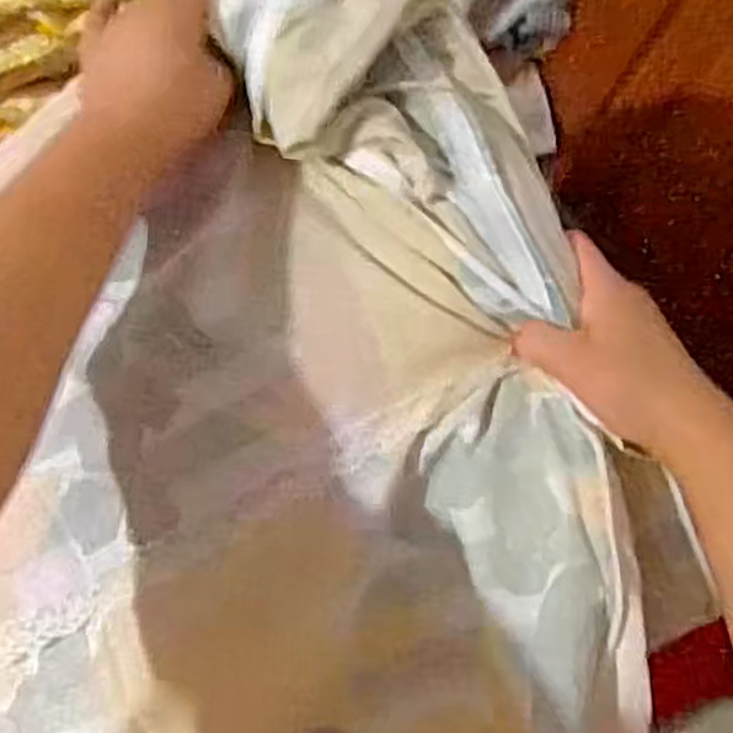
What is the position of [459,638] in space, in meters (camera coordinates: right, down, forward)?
(0.047, 0.136, 0.470)

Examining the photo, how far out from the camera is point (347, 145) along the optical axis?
17.74 inches

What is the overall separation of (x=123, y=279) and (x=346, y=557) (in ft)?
0.625

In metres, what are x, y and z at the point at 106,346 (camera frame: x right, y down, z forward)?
(-0.134, -0.011, 0.454)

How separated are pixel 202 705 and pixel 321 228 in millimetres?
249

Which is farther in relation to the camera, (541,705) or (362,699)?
(362,699)

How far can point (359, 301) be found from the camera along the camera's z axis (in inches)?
18.16

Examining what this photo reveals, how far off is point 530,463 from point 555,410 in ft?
0.096

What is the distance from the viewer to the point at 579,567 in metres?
0.428

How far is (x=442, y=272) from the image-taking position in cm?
45.4

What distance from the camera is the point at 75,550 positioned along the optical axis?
46.9 centimetres

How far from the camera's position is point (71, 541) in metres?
0.469

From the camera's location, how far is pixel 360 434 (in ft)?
1.469

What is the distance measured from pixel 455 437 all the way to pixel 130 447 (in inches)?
6.52

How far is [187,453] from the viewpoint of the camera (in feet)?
1.488

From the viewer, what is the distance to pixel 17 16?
0.745 metres

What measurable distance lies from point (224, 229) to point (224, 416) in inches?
3.77

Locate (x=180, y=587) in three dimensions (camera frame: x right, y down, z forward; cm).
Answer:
(-9.4, 10.9, 45.9)

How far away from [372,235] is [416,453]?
11.4cm
